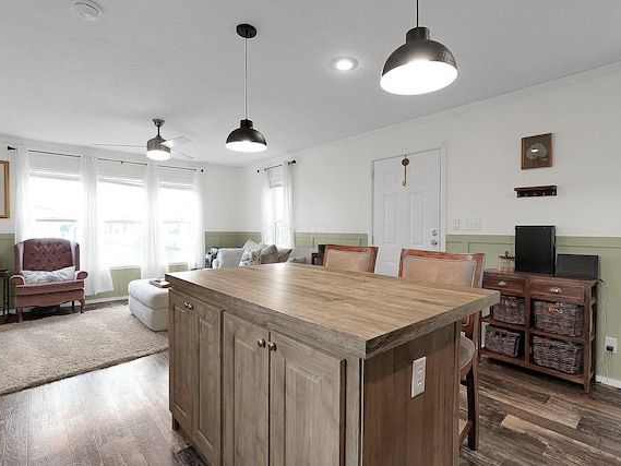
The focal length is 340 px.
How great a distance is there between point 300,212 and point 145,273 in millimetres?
2824

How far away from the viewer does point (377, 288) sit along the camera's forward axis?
1.51 metres

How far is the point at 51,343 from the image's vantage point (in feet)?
11.6

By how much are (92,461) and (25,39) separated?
103 inches

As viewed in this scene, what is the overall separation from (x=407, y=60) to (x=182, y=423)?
213 centimetres

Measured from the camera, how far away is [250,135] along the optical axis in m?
2.29

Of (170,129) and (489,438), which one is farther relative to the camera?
(170,129)

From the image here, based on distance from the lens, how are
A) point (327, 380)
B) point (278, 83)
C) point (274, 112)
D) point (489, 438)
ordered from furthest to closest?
point (274, 112) → point (278, 83) → point (489, 438) → point (327, 380)

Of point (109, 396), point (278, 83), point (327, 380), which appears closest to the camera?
point (327, 380)

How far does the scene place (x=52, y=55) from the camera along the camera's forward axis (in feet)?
8.17

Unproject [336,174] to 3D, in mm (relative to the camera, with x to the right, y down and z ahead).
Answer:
(385, -854, 4860)

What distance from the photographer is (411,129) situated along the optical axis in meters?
3.90

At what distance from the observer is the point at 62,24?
2.12 m

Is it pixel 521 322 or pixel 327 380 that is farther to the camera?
pixel 521 322

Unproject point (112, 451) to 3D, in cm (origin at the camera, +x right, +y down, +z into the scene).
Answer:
(-108, 120, 189)

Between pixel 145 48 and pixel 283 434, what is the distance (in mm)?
2561

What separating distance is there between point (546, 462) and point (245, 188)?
6.16 m

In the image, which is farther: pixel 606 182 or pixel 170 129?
pixel 170 129

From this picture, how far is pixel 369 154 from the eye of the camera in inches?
173

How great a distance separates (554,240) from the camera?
279 cm

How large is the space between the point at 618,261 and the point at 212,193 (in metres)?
6.08

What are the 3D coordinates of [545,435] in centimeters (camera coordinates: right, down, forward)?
(138, 119, 193)

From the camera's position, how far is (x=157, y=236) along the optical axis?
232 inches
